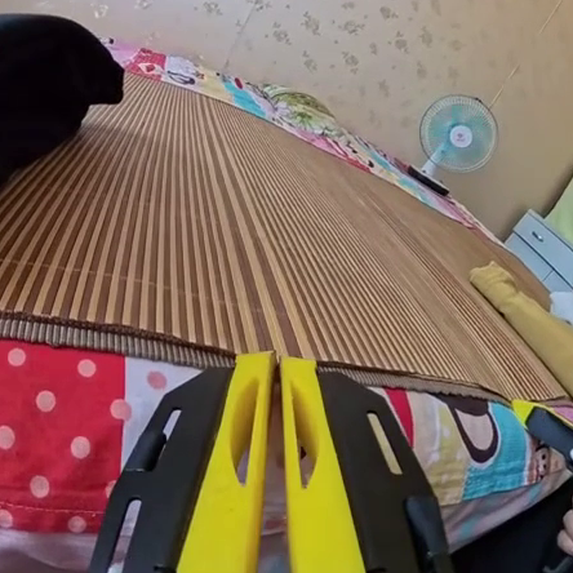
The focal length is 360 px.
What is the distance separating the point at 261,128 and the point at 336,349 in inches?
31.87

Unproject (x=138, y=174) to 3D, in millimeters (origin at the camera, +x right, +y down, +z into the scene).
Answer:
(-159, -127, 380)

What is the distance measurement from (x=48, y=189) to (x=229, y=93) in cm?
107.1

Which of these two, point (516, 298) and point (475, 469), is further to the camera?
point (516, 298)

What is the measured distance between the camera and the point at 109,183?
1.105 ft

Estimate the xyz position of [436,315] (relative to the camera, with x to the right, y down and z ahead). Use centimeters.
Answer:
(20.4, 3.3, 47.3)

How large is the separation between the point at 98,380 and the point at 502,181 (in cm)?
271.9

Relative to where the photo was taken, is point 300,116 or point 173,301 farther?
point 300,116

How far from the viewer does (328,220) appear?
1.806ft

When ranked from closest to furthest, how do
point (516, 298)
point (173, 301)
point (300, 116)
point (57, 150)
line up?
1. point (173, 301)
2. point (57, 150)
3. point (516, 298)
4. point (300, 116)

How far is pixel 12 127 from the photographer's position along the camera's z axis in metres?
0.27

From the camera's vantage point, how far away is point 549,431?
1.119 feet

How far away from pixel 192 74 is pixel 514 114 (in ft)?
6.25

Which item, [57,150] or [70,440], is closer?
[70,440]

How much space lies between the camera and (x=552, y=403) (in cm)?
45.8

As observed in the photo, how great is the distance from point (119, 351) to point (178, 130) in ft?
1.69

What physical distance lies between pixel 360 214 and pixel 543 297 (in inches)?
35.32

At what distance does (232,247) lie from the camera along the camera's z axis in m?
0.34

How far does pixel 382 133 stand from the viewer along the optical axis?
6.375 feet

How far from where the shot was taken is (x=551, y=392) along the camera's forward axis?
48.5cm

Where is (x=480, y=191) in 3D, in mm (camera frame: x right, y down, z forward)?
(1289, -686, 2266)

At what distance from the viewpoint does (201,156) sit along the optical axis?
523 millimetres

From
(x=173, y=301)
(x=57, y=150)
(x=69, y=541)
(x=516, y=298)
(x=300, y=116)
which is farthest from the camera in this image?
(x=300, y=116)
